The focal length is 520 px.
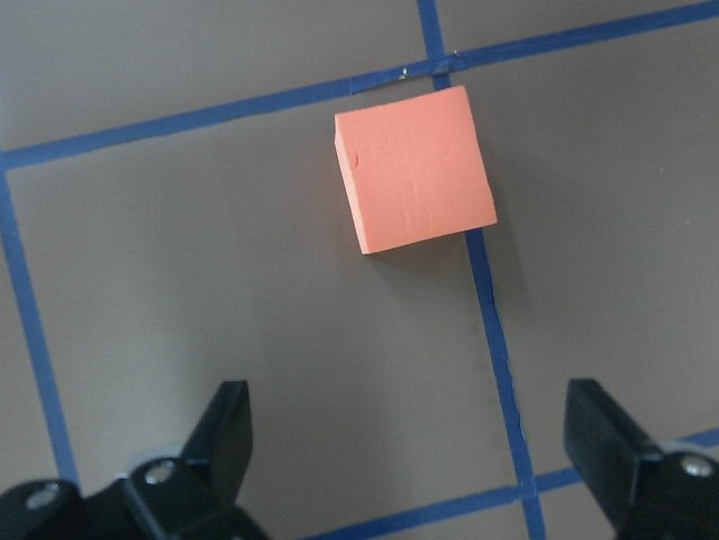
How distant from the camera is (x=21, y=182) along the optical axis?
272 mm

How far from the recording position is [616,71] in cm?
29.8

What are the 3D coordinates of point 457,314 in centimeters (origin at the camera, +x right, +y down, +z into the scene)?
(5.2, 2.3, 28.3)

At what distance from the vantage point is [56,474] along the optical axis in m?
0.268

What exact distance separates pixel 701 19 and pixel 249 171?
27.3 centimetres

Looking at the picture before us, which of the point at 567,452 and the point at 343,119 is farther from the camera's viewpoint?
the point at 343,119

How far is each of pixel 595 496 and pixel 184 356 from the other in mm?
213

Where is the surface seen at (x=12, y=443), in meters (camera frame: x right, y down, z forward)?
(-0.180, 0.089, 0.268)

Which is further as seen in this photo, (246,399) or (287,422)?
(287,422)

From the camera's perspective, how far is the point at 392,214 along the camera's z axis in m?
0.228

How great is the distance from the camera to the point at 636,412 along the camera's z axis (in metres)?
0.287

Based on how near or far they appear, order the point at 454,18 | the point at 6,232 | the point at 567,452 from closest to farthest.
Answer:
the point at 567,452
the point at 6,232
the point at 454,18

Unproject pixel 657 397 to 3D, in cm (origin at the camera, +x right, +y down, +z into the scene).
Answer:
(16.4, 7.0, 28.8)

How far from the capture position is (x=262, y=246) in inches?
10.95

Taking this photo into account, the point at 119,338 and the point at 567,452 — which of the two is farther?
the point at 119,338

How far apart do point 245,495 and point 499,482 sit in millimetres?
135

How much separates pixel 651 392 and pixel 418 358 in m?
0.131

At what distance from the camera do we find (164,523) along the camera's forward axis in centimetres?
8.6

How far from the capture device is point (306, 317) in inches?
10.95

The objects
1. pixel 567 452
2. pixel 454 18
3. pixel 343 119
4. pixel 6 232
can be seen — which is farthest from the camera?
pixel 454 18

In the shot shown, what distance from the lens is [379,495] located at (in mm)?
277

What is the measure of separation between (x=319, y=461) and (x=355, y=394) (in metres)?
0.040

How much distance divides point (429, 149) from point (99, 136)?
17.6 cm
